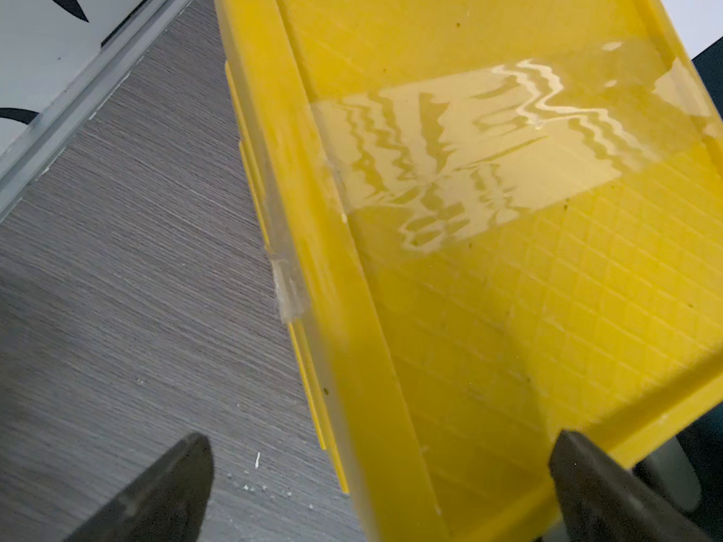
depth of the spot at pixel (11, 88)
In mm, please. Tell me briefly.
Roughly 312 millimeters from the viewpoint.
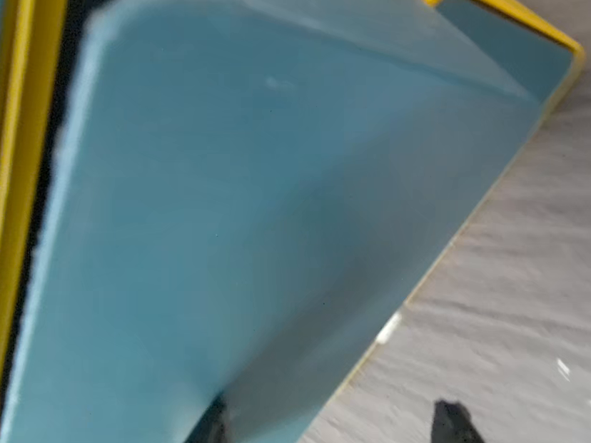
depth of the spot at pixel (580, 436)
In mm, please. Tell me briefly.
Roughly 150 millimeters from the viewpoint.
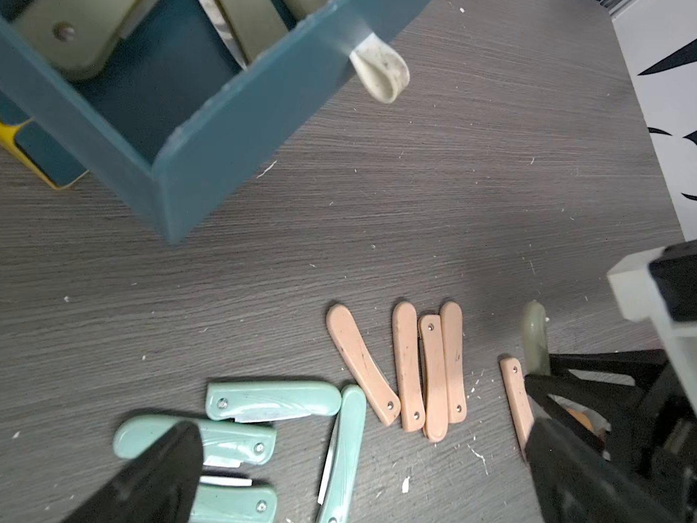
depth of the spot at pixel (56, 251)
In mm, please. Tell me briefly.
Roughly 230 millimeters from the viewpoint.
